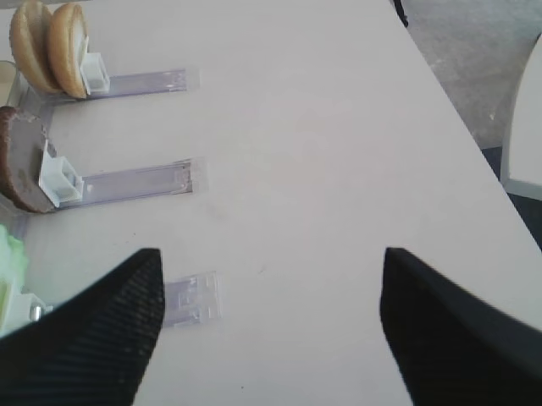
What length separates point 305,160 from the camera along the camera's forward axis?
41.3 centimetres

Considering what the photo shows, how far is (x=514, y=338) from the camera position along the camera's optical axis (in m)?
0.072

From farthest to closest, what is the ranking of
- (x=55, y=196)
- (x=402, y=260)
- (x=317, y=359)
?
(x=55, y=196)
(x=317, y=359)
(x=402, y=260)

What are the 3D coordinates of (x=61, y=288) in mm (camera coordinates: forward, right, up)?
(331, -168, -78)

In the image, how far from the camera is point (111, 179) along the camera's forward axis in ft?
1.304

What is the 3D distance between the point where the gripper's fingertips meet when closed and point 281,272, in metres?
0.220

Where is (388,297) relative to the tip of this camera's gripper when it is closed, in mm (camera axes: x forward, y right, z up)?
(-8, 32, -5)

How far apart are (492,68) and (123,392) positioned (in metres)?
2.081

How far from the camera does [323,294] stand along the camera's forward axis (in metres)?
0.327

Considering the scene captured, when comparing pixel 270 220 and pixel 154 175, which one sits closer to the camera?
pixel 270 220

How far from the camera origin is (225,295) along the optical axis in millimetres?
327

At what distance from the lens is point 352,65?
50.3 cm

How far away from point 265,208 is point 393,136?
0.524 ft

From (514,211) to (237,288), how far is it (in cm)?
25.6

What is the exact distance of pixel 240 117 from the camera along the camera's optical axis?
45.0cm

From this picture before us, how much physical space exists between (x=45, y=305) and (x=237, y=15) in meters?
0.434

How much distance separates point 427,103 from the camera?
460 millimetres

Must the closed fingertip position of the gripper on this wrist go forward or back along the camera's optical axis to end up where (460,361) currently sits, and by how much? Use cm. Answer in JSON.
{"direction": "back", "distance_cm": 4.6}

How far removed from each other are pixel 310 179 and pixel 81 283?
21.7 cm

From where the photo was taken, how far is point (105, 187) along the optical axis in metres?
0.393

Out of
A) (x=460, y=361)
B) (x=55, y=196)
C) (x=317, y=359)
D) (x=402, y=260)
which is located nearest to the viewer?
(x=460, y=361)

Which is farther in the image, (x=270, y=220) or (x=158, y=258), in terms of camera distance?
(x=270, y=220)

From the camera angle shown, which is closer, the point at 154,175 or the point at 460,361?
the point at 460,361

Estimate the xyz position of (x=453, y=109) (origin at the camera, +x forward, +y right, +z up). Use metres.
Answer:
(0.454, 0.196, 0.087)

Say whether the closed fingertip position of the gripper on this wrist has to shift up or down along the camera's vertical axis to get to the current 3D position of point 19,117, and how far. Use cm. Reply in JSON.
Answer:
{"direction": "up", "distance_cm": 8.2}

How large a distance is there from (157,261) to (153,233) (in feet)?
0.840

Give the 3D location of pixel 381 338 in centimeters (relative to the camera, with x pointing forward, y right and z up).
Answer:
(30.6, 8.0, -11.0)
